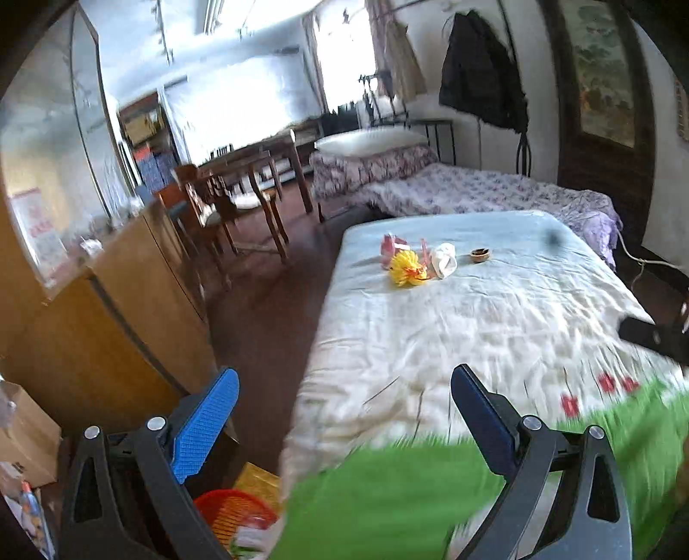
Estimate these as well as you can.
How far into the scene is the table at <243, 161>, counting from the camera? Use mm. 1157
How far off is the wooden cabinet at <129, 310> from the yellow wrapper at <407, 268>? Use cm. 57.5
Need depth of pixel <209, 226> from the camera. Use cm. 126.5
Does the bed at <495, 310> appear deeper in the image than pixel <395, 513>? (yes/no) yes
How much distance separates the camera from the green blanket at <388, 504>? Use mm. 129
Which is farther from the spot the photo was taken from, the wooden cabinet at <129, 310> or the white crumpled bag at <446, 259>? wooden cabinet
